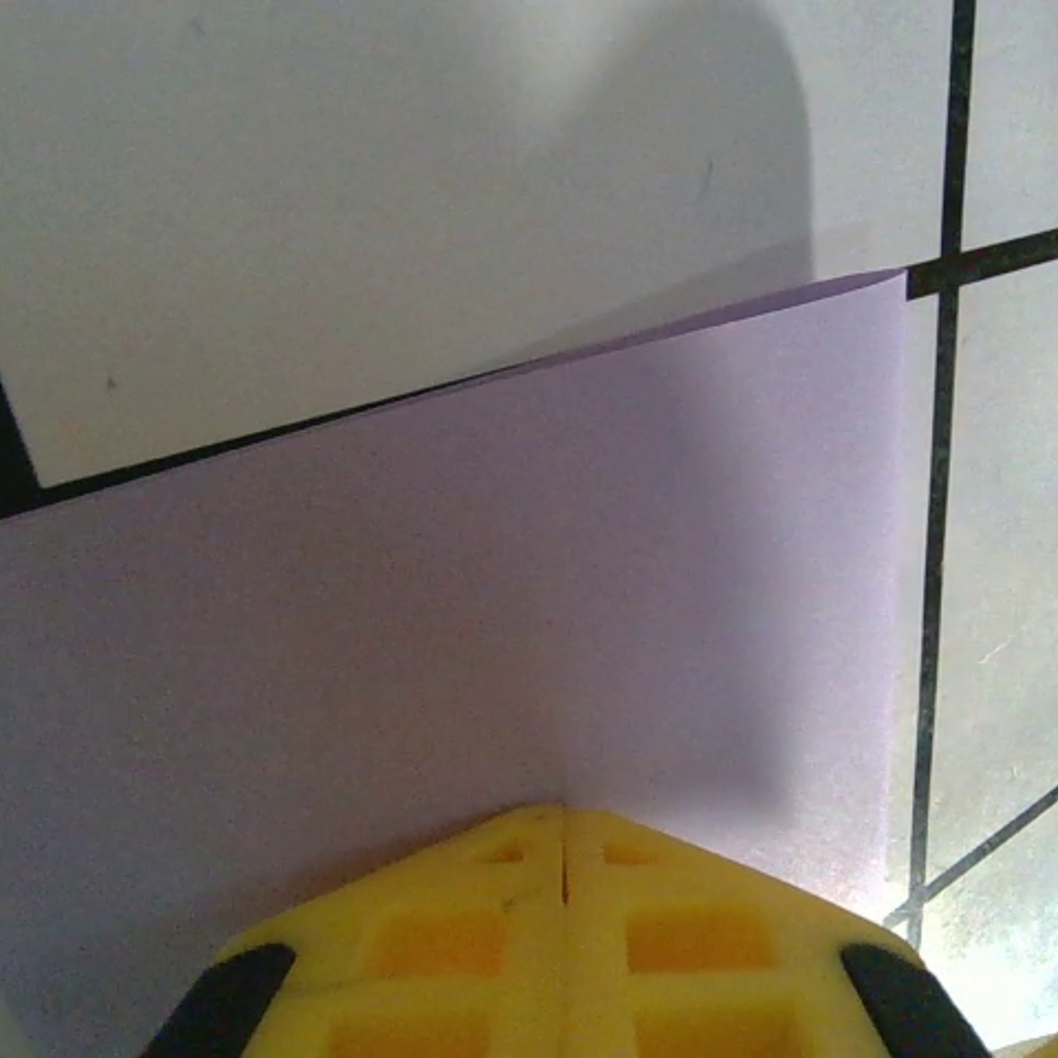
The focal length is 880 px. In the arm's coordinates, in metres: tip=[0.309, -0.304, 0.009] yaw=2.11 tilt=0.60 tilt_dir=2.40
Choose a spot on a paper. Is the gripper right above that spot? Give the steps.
Paper: pixel (155, 706)
Where the gripper would land: (550, 849)
Error right in the picture ≈ -0.037 m
Error up in the picture ≈ 0.028 m
Picture right, in the arm's axes = (cos(yaw), sin(yaw)) = (cos(2.11), sin(2.11)) = (-0.513, 0.858)
Picture up, in the arm's axes = (-sin(yaw), cos(yaw)) = (-0.858, -0.513)
Move = error right * picture right + error up * picture up = -0.037 * (-0.513, 0.858) + 0.028 * (-0.858, -0.513) = (-0.005, -0.046) m
Target = tip + move = (0.309, -0.304) + (-0.005, -0.046) = (0.304, -0.350) m
Length of the move = sqrt((-0.005)^2 + (-0.046)^2) = 0.046 m
Lined up (within 0.02 m)? 0.046 >= 0.02, so no
